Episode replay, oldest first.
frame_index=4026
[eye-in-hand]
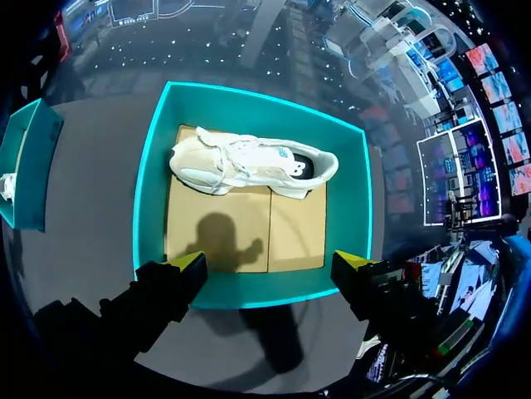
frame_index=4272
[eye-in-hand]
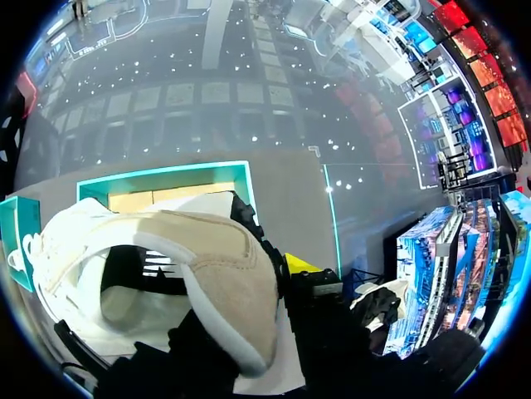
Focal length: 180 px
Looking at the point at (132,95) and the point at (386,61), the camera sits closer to the point at (132,95).
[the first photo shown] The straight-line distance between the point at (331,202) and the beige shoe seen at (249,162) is 23.1 cm.
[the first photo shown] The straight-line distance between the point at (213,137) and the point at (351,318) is 62.4 cm.
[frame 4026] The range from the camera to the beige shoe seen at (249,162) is 25.5 cm.
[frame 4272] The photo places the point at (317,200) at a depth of 52.8 cm.
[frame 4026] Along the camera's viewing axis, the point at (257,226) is 34.4 cm out.
